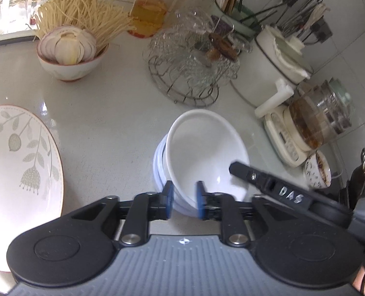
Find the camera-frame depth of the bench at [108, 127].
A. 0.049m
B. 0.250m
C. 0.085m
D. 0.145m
B. 0.250m
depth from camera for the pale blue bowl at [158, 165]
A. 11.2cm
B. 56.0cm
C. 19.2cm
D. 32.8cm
C. 19.2cm
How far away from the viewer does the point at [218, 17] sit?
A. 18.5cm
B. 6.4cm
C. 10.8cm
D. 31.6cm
D. 31.6cm
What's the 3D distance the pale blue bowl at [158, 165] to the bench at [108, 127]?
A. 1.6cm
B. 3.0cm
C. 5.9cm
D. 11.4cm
D. 11.4cm
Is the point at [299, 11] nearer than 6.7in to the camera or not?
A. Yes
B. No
B. No
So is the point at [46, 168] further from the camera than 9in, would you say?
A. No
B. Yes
A. No
